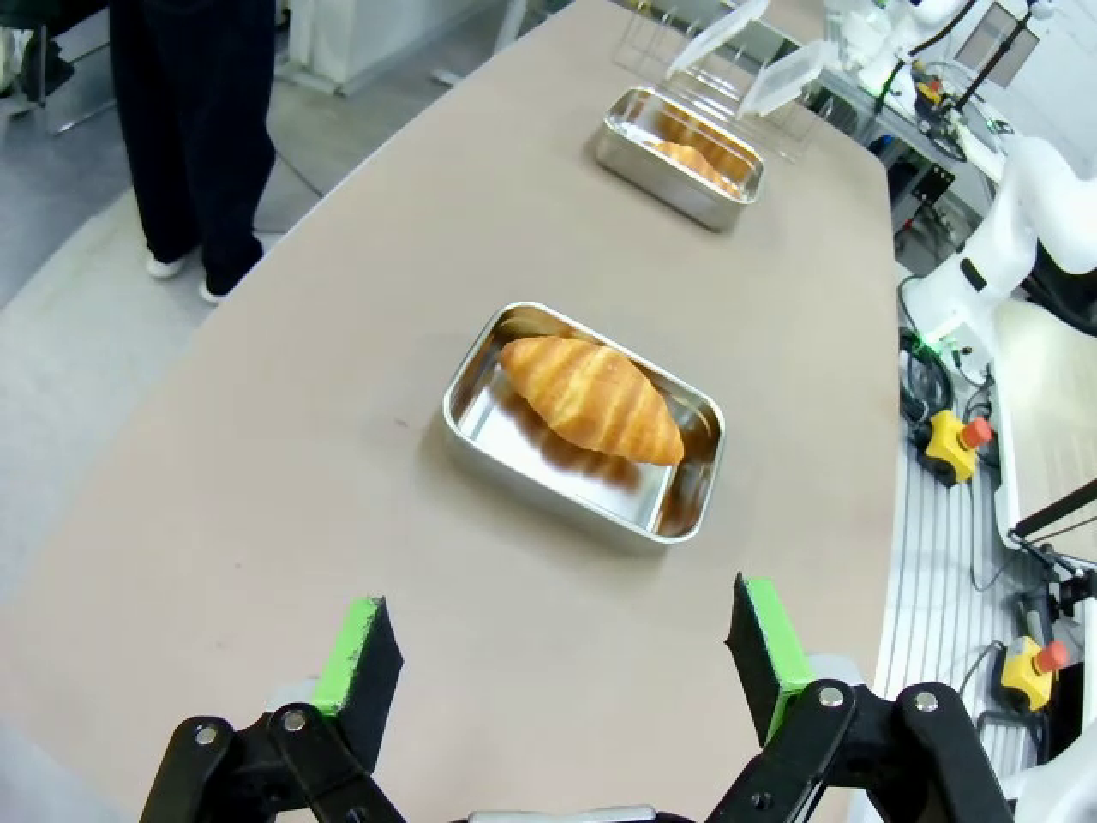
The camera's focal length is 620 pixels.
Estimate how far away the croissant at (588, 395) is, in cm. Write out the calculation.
Physical size: about 12.3 cm
Edges: (506, 373), (673, 418)
Size in pixels = sqrt((673 - 506)^2 + (418 - 373)^2) = 173 px
Depth = focal length * physical size / size in pixels = 620 * 12.3 / 173 = 44.1 cm
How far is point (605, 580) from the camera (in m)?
0.413
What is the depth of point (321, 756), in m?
0.084
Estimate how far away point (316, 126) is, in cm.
181.9
